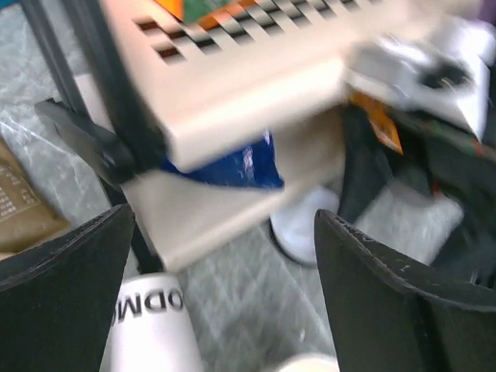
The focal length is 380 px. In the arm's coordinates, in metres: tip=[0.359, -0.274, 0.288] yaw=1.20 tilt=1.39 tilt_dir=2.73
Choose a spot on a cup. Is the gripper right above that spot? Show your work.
Cup: pixel (156, 361)
Where the gripper would land: (174, 302)
Error right in the image ~ -0.012 m
Error up in the image ~ -0.047 m
Image right, in the arm's axes = (cos(yaw), sin(yaw)) = (cos(1.20), sin(1.20)) = (0.362, 0.932)
Image up, in the arm's axes = (-sin(yaw), cos(yaw)) = (-0.932, 0.362)
Move = error right * image right + error up * image up = -0.012 * (0.362, 0.932) + (-0.047) * (-0.932, 0.362) = (0.039, -0.028) m
New position = tip + move = (0.359, -0.274) + (0.039, -0.028) = (0.398, -0.302) m
Distance to move = sqrt(0.039**2 + (-0.028)**2) = 0.048 m
Lined up (within 0.02 m)? 0.048 >= 0.02, so no
